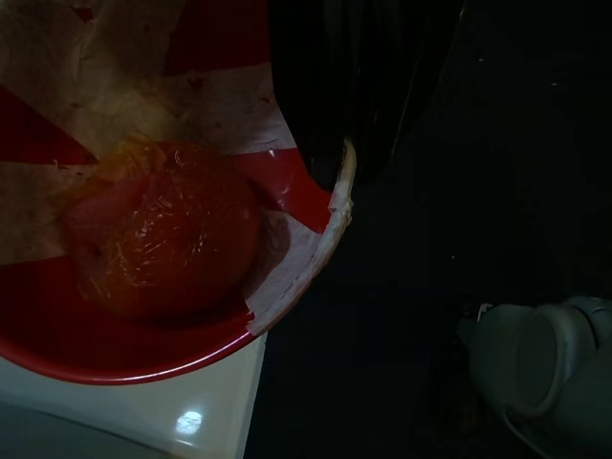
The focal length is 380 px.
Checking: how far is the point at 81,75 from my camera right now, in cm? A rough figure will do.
15 cm
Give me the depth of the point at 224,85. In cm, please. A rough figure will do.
15 cm
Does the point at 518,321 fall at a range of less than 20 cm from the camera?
no
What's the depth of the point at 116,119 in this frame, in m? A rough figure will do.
0.16 m
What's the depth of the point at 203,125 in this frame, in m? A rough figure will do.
0.16 m
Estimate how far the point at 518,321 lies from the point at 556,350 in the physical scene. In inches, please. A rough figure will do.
3 in
